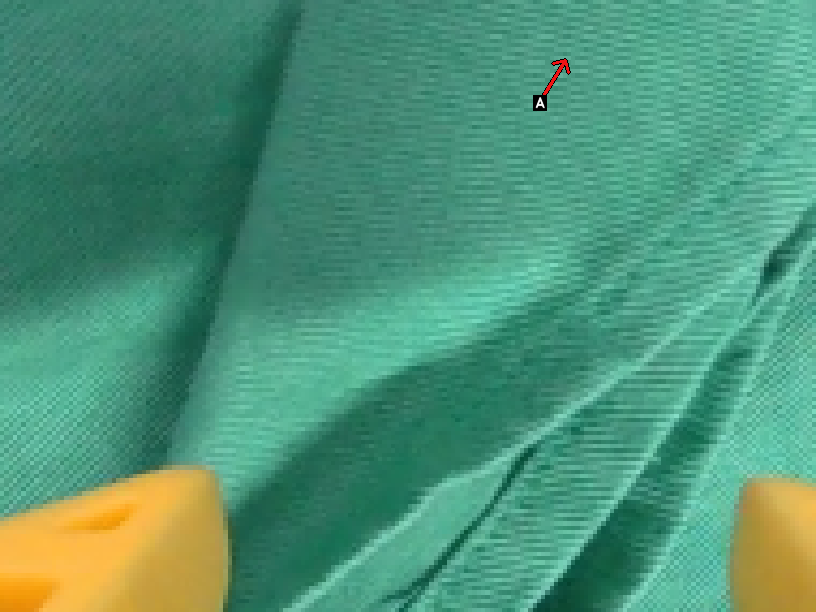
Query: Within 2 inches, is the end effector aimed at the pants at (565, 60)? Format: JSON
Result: {"answer": true}
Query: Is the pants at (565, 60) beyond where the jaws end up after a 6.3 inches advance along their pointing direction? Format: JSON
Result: {"answer": false}
